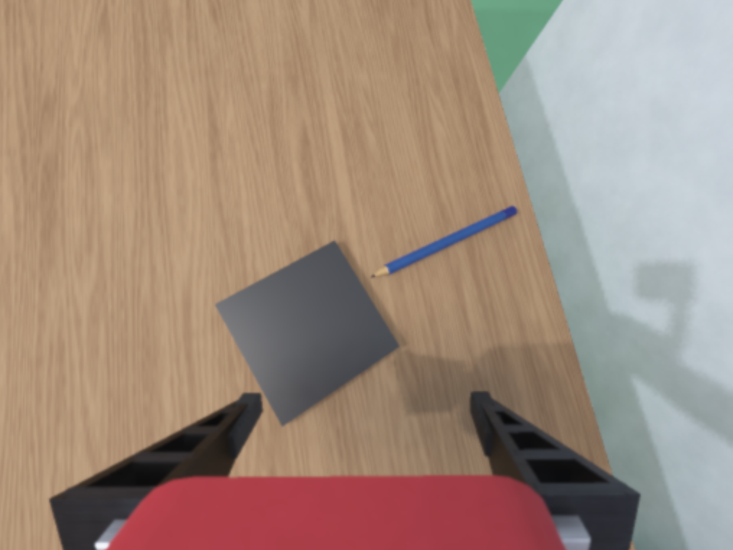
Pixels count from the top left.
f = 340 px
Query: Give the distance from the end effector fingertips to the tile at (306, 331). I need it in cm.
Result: 8.9 centimeters
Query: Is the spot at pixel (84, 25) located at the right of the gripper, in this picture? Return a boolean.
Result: false
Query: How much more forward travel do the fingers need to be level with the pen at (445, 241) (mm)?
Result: 121 millimeters
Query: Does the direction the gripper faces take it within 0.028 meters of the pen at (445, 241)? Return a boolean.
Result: false
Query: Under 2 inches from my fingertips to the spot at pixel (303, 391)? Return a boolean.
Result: false
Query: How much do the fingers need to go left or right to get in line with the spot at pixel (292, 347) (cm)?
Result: 5.0 centimeters left
